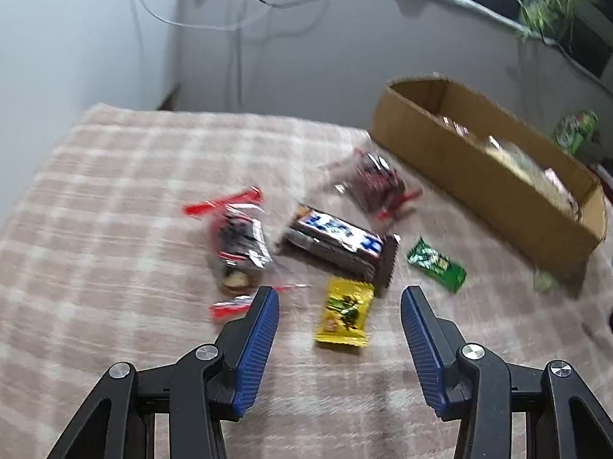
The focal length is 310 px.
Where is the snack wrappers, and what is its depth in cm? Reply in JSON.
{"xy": [345, 317], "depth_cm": 16.1}
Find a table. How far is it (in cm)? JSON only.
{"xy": [96, 192], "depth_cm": 18.3}
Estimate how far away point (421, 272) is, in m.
0.21
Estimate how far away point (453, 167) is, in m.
0.26
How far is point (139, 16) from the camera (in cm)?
32.3
